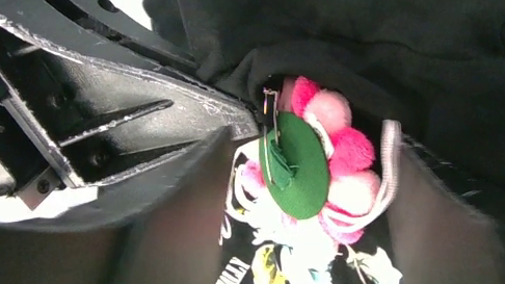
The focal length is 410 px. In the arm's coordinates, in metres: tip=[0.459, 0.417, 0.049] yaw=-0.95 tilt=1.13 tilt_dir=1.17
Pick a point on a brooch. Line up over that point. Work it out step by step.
Brooch: pixel (311, 165)
Going straight down, the gripper lands at: (306, 133)
Error right in the image: about 0.002 m
Error up in the image: about -0.013 m
Image right, in the arm's axes = (cos(yaw), sin(yaw)) = (cos(-0.95), sin(-0.95)) = (0.582, -0.813)
Image up, in the arm's axes = (-sin(yaw), cos(yaw)) = (0.813, 0.582)
Move = error right * image right + error up * image up = 0.002 * (0.582, -0.813) + (-0.013) * (0.813, 0.582) = (-0.009, -0.009) m
Target = tip + move = (0.459, 0.417) + (-0.009, -0.009) = (0.450, 0.408) m
Length of the move = sqrt((-0.009)^2 + (-0.009)^2) = 0.013 m
Already lined up (within 0.02 m)? 0.013 < 0.02, so yes
